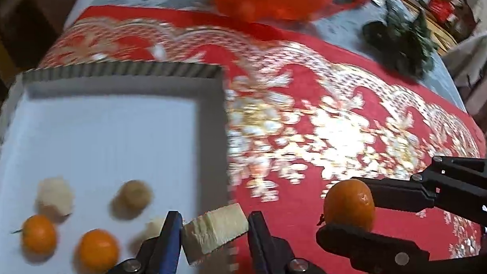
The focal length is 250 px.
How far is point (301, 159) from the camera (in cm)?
23.0
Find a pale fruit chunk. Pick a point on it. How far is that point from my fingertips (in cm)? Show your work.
Where the fingertips would meet: pixel (215, 218), depth: about 13.1 cm
Pale fruit chunk: pixel (217, 232), depth: about 10.1 cm
Ahead = object depth - fingertip depth = 10.1 - 13.1 = -3.0 cm
Right of the fingertips: about 0.1 cm
Down from the fingertips: about -0.1 cm
Straight-line distance = sqrt(ahead^2 + right^2 + down^2) = sqrt((-3.0)^2 + 0.1^2 + (-0.1)^2) = 3.0 cm
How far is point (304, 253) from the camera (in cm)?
19.1
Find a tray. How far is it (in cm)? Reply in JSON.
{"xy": [121, 77], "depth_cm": 22.2}
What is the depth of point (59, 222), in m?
0.174
